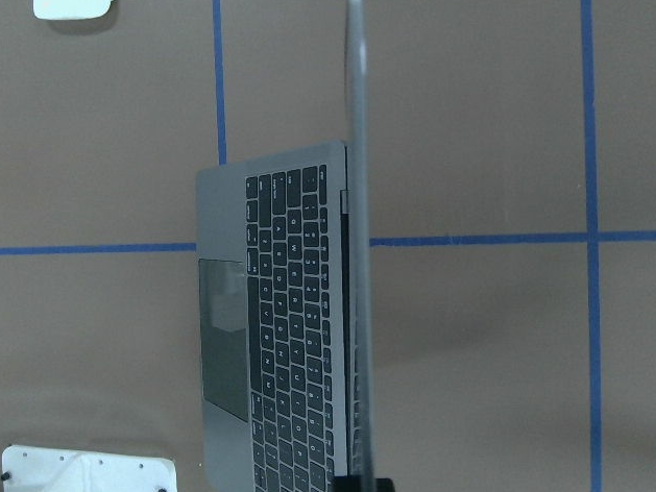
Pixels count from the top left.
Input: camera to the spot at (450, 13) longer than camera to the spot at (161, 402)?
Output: no
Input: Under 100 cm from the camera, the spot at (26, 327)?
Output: yes
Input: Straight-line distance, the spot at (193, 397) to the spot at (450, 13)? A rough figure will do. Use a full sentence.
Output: The distance of the spot at (193, 397) from the spot at (450, 13) is about 53 cm.
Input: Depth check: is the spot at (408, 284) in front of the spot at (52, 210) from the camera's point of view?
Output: yes
